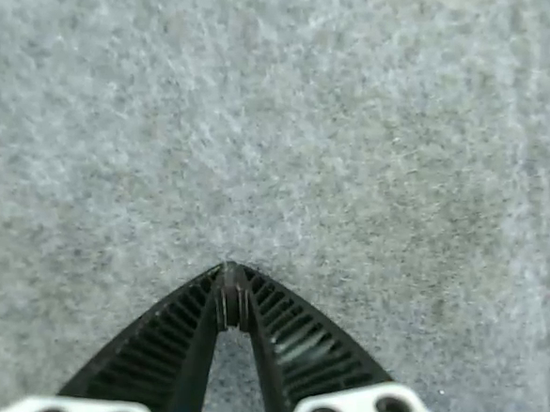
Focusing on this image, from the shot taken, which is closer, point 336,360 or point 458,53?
point 336,360

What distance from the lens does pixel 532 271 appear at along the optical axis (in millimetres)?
132

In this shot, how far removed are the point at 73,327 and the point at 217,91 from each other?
0.077 metres

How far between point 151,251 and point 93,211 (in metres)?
0.019

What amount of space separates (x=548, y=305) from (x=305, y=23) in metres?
0.112

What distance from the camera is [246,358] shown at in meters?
0.128

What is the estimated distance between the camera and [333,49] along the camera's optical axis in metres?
0.110

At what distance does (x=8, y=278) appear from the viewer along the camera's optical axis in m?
0.114

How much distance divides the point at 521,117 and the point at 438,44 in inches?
1.24

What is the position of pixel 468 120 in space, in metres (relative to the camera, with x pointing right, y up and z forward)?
(0.052, 0.023, 0.119)

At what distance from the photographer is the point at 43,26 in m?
0.100

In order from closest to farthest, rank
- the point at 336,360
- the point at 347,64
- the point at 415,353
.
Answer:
the point at 336,360 < the point at 347,64 < the point at 415,353

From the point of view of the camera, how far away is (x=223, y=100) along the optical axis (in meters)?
0.110

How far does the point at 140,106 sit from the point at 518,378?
0.143m

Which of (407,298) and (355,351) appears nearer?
(355,351)

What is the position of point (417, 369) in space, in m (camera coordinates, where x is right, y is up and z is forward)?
(0.045, -0.051, 0.136)

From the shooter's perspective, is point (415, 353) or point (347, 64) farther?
point (415, 353)

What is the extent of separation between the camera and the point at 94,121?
0.107m

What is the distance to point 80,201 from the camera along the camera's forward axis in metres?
0.111

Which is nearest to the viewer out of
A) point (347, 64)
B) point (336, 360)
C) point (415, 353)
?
point (336, 360)

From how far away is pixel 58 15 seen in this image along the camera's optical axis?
100 mm

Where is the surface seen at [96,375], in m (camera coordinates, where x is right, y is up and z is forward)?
(-0.035, -0.033, 0.082)

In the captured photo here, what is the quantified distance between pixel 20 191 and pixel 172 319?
52mm
